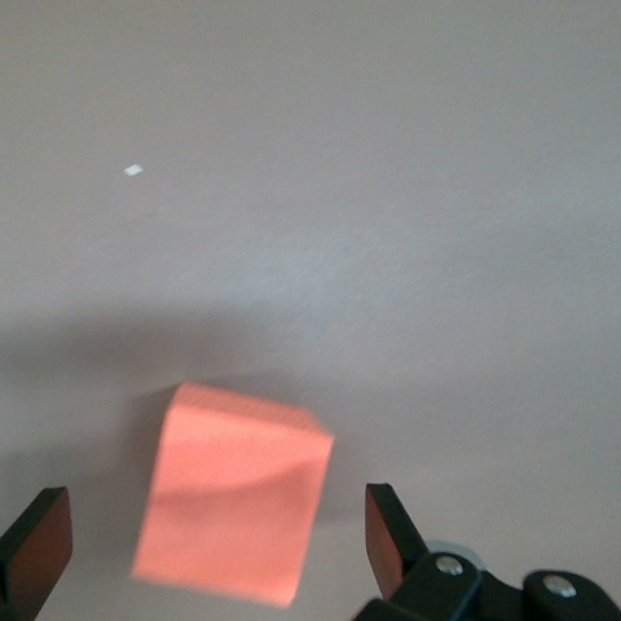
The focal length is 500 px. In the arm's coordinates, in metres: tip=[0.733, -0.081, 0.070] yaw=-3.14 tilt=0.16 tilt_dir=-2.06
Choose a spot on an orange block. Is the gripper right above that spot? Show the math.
Orange block: pixel (241, 459)
Spot straight below the gripper: (217, 475)
Error right in the image ≈ 0.009 m
Error up in the image ≈ 0.006 m
Image right, in the arm's axes = (cos(yaw), sin(yaw)) = (cos(-3.14), sin(-3.14)) = (-1.000, -0.002)
Image up, in the arm's axes = (-sin(yaw), cos(yaw)) = (0.002, -1.000)
Move = error right * image right + error up * image up = 0.009 * (-1.000, -0.002) + 0.006 * (0.002, -1.000) = (-0.009, -0.006) m
New position = tip + move = (0.733, -0.081) + (-0.009, -0.006) = (0.724, -0.087) m
Distance to move = sqrt((-0.009)^2 + (-0.006)^2) = 0.011 m
Lined up (within 0.02 m)? 0.011 < 0.02, so yes
